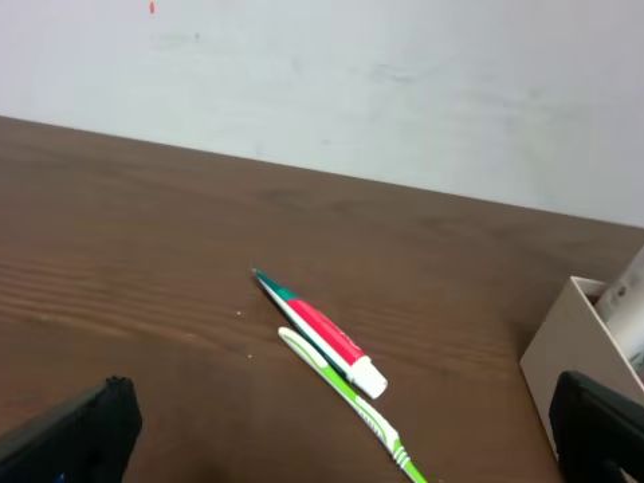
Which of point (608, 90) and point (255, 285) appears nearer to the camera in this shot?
point (255, 285)

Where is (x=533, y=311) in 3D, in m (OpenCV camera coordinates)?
(0.210, 0.070, 0.426)

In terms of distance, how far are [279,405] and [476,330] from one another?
0.197 metres

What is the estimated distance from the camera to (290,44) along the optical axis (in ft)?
1.770

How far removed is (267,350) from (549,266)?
365 mm

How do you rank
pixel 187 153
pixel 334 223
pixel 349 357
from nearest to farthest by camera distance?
pixel 349 357, pixel 334 223, pixel 187 153

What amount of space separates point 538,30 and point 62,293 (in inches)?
22.87

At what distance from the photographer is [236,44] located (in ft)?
1.778

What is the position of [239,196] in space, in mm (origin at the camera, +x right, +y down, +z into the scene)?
(-97, -53, 520)

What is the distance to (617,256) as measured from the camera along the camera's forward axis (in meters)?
0.563

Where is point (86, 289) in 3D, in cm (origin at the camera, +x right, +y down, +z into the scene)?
(-18.5, 3.8, 34.7)

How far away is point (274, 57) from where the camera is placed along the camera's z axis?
1.797ft

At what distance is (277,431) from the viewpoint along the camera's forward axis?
271 millimetres

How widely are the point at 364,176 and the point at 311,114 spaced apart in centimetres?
11.5

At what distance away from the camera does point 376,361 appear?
0.335m

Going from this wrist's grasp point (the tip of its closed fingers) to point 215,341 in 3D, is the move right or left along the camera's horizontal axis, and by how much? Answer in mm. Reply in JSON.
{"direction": "left", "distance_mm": 81}

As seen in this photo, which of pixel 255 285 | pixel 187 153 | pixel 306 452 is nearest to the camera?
pixel 306 452

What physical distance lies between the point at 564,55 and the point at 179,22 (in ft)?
1.569

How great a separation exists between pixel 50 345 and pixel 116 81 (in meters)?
0.399

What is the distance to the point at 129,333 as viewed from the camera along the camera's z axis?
317 mm

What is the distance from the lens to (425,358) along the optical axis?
346 mm

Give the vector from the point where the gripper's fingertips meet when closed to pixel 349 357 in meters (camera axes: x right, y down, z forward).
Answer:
(0.018, 0.048, 0.213)

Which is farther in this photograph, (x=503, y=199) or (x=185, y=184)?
(x=503, y=199)

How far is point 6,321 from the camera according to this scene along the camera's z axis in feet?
1.006

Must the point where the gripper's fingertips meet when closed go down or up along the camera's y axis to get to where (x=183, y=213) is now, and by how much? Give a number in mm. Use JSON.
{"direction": "up", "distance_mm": 63}

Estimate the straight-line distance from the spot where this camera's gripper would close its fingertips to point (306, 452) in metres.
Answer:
0.191
